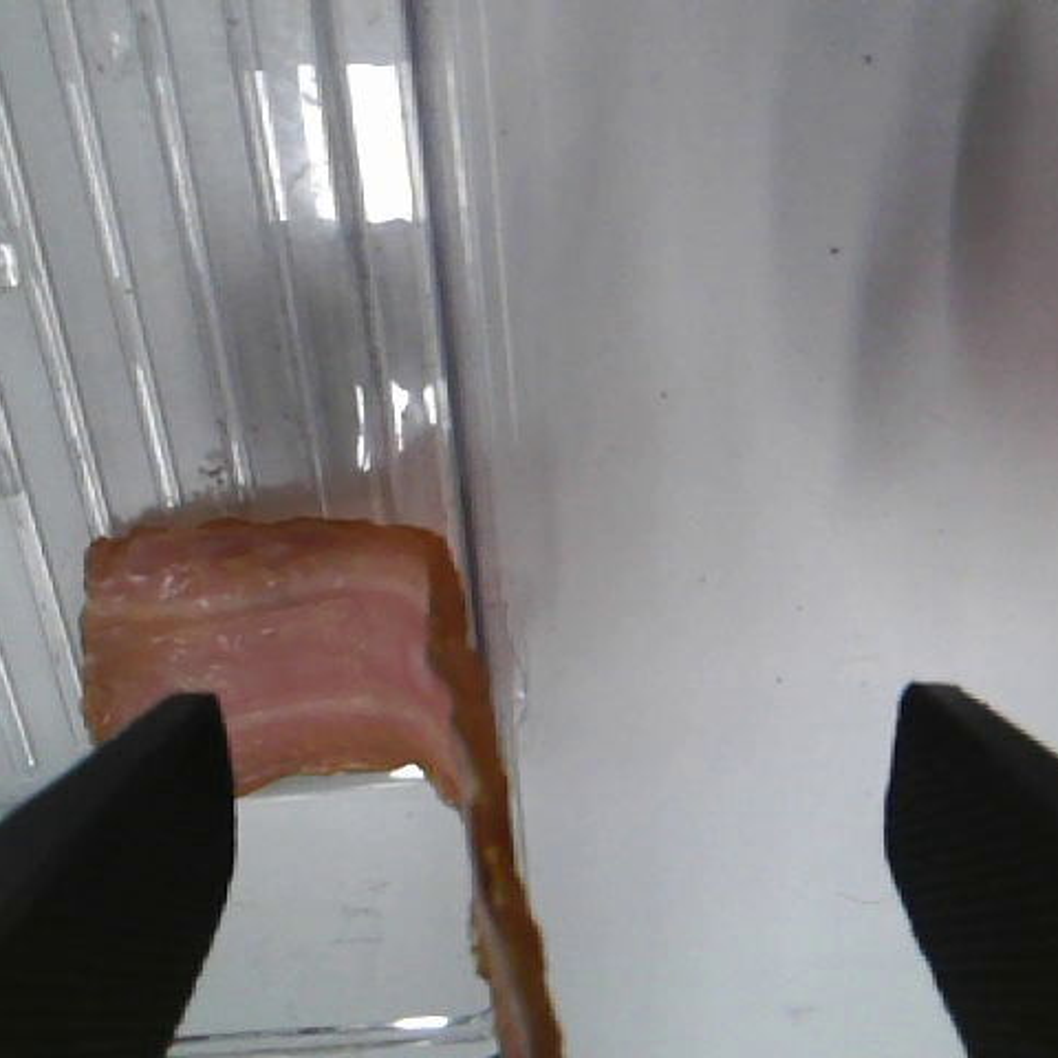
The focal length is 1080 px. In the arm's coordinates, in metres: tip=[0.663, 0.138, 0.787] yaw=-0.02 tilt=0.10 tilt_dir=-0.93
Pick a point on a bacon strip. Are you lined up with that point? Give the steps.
Bacon strip: pixel (325, 629)
Where the gripper would land: (533, 533)
Error right in the image ≈ -0.032 m
Error up in the image ≈ -0.011 m
Image right, in the arm's axes = (cos(yaw), sin(yaw)) = (cos(-0.02), sin(-0.02)) = (1.000, -0.020)
Image up, in the arm's axes = (-sin(yaw), cos(yaw)) = (0.020, 1.000)
Move = error right · image right + error up · image up = -0.032 · (1.000, -0.020) + (-0.011) · (0.020, 1.000) = (-0.032, -0.010) m
New position = tip + move = (0.663, 0.138) + (-0.032, -0.010) = (0.631, 0.128) m
Distance to move = √((-0.032)² + (-0.010)²) = 0.034 m
Lined up (within 0.02 m)? 0.034 ≥ 0.02, so no
